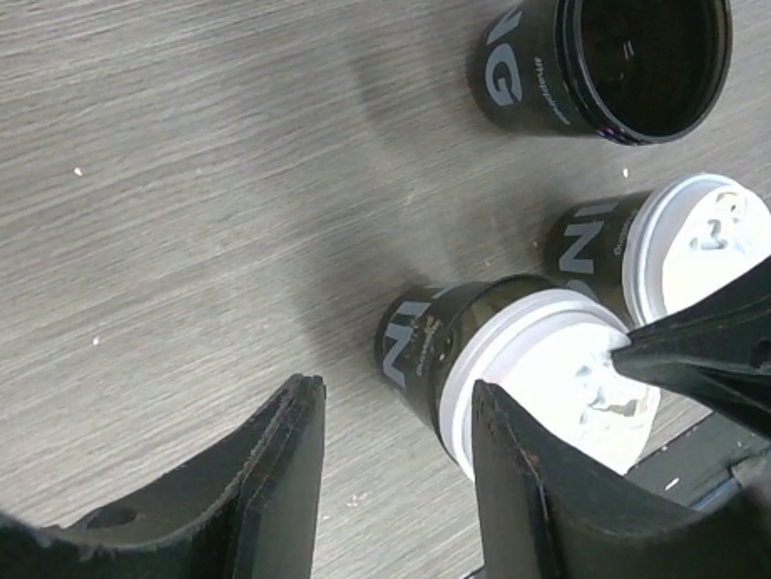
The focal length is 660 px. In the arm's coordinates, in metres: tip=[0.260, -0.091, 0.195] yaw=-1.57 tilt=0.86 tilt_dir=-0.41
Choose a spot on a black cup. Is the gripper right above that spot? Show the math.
Black cup: pixel (612, 54)
Where the gripper would land: (237, 311)
Error right in the image ≈ 0.184 m
Error up in the image ≈ 0.129 m
Image right, in the arm's axes = (cos(yaw), sin(yaw)) = (cos(-1.57), sin(-1.57)) = (0.001, -1.000)
Image up, in the arm's axes = (-sin(yaw), cos(yaw)) = (1.000, 0.001)
Move = error right · image right + error up · image up = 0.184 · (0.001, -1.000) + 0.129 · (1.000, 0.001) = (0.129, -0.184) m
Target = tip + move = (0.260, -0.091) + (0.129, -0.184) = (0.389, -0.275) m
Length of the move = √(0.129² + (-0.184)²) = 0.225 m
Lined up (within 0.02 m)? 0.225 ≥ 0.02, so no
